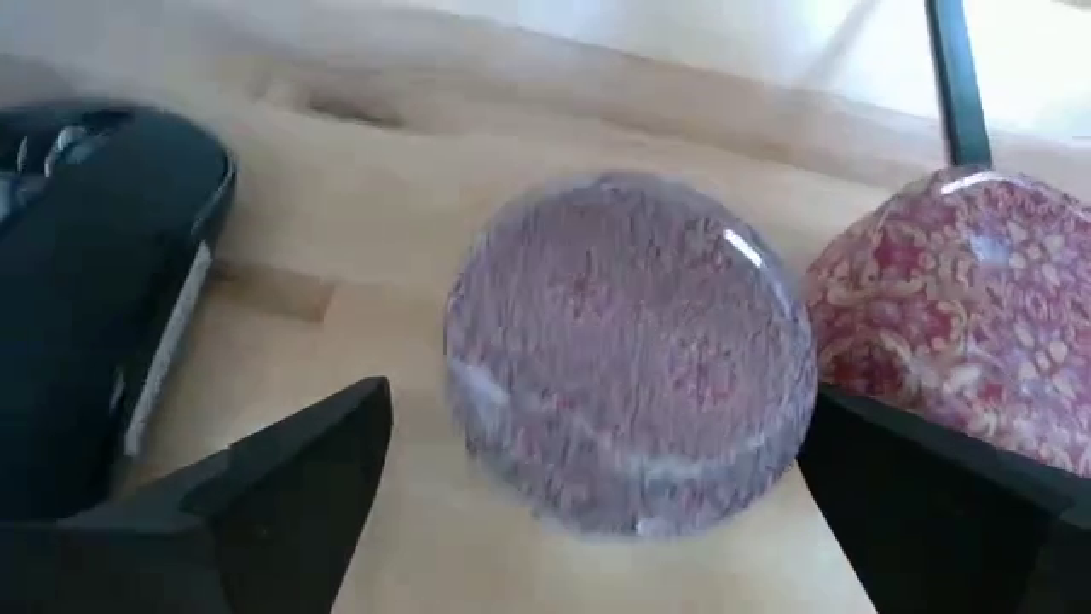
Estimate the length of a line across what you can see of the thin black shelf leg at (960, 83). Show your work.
Actual span ~ 1.4 cm
Edge pixels: (936, 88), (978, 80)
Span in pixels = sqrt((978 - 936)**2 + (88 - 80)**2) = 43 px
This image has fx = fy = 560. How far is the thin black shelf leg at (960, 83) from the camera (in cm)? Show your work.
Distance = focal length * actual span / span in pixels = 560 * 1.4 / 43 = 18.2 cm
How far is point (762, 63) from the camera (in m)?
0.17
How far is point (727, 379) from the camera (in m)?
0.08
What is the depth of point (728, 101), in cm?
15.7
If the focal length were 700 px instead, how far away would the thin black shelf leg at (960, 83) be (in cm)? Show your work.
Distance = focal length * actual span / span in pixels = 700 * 1.4 / 43 = 22.8 cm
